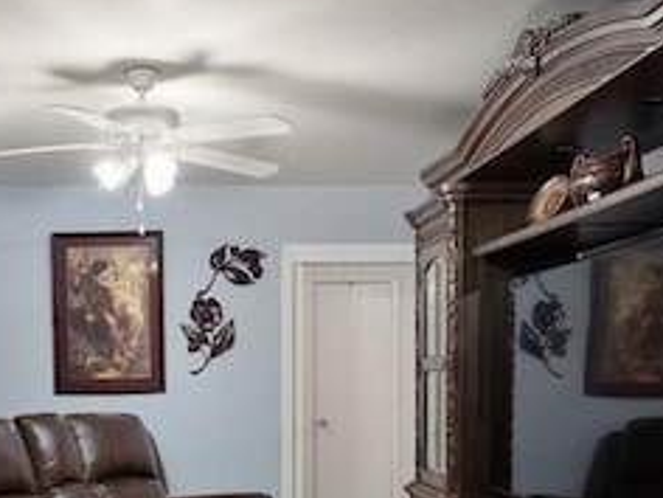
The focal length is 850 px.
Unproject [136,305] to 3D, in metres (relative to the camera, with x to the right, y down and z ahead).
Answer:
(-1.19, 0.33, 5.10)

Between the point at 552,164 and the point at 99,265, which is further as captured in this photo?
the point at 99,265

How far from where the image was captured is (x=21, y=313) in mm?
4938

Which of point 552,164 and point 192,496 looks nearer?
point 552,164

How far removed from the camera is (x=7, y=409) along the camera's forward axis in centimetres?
486

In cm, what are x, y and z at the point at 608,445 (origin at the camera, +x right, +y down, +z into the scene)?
(80, 60, 273)

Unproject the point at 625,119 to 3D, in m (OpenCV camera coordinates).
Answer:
(0.83, -0.36, 2.89)

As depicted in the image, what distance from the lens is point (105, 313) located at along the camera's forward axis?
506 centimetres

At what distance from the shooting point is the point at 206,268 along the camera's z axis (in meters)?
5.24

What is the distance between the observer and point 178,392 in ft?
16.8

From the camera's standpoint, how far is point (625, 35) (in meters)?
2.44

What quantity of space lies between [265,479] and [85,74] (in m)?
2.95

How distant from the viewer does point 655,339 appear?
253 cm

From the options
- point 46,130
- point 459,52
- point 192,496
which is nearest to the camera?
point 459,52

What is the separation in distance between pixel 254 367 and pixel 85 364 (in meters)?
1.04

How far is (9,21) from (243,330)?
2928mm

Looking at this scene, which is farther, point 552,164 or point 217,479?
point 217,479

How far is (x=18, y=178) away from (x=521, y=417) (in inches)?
122

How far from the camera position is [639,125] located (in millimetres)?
2972

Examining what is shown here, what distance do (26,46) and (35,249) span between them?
241 centimetres

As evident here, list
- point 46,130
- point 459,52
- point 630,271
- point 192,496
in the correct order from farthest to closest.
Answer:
point 192,496, point 46,130, point 459,52, point 630,271

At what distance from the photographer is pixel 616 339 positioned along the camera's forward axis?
272 cm

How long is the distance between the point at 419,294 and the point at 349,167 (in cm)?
110
